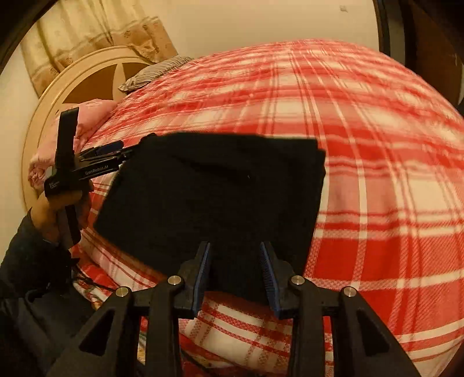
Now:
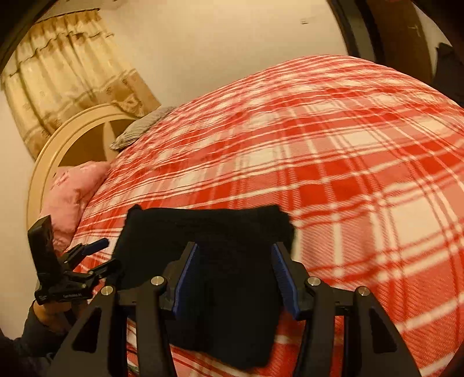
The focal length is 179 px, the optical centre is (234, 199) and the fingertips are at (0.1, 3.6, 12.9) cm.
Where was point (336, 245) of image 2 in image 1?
[361, 196]
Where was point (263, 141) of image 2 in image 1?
[291, 95]
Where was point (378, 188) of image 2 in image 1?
[399, 159]
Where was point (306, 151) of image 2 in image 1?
[334, 112]
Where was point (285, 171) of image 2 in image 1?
[314, 123]
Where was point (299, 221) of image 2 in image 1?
[327, 168]
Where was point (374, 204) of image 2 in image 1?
[395, 171]
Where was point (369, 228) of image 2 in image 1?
[391, 188]
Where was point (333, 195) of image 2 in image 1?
[359, 154]
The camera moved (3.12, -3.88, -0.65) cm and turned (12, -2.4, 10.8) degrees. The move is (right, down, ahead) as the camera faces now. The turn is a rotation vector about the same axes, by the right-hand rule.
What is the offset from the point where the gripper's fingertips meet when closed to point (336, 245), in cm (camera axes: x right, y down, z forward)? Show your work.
Match in image 1: (361, 196)
Lens distortion: too large to triangulate
Depth ≈ 13.1 cm
Right of the camera ≈ 8.8 cm
Down from the camera ≈ 3.9 cm
Offset = (right, down, depth) - fingertips = (8.8, 3.9, 13.1) - (0.1, 3.6, 12.9) = (8.7, 0.3, 0.2) cm
Would the fingertips close on that exact spot? no
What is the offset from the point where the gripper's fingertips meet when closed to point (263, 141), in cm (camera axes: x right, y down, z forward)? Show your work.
Match in image 1: (291, 95)
Lens distortion: too large to triangulate
Depth ≈ 32.0 cm
Right of the camera ≈ 5.5 cm
Down from the camera ≈ -11.0 cm
Offset = (right, down, depth) - fingertips = (5.5, -11.0, 32.0) - (0.1, 3.6, 12.9) = (5.4, -14.6, 19.1) cm
Would the fingertips close on that exact spot? no
